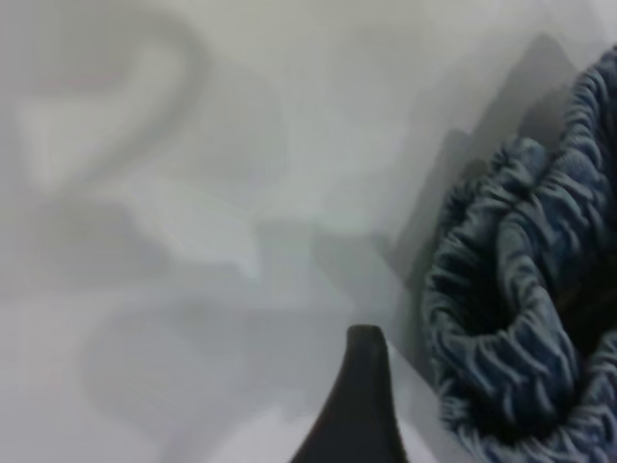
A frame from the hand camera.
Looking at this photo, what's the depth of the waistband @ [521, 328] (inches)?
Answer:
5.8 in
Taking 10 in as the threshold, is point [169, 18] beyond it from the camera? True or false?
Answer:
false
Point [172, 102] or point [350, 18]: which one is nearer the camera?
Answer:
point [172, 102]
